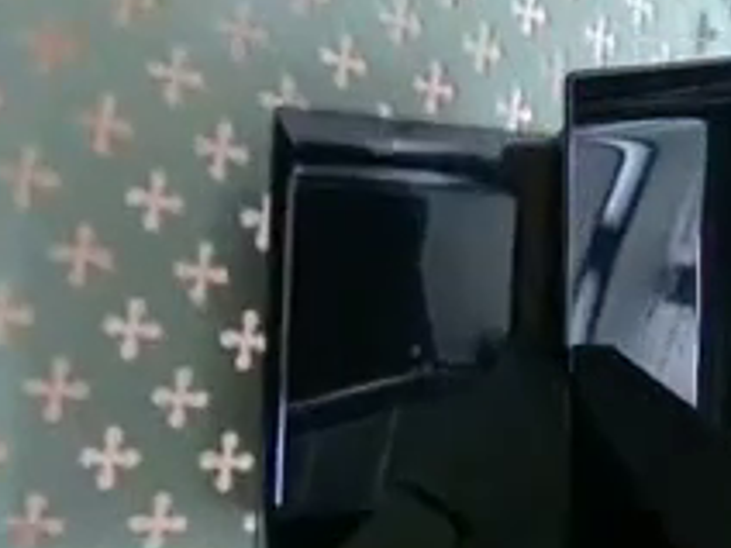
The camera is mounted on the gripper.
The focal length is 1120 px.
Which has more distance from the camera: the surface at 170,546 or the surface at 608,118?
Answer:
The surface at 170,546.
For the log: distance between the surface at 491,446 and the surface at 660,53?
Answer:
13 cm.
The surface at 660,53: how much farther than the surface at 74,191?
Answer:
6 cm.
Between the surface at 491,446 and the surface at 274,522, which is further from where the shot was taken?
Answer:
The surface at 274,522.
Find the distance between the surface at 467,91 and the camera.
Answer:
17 cm.
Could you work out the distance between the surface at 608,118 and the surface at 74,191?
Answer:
6 cm.
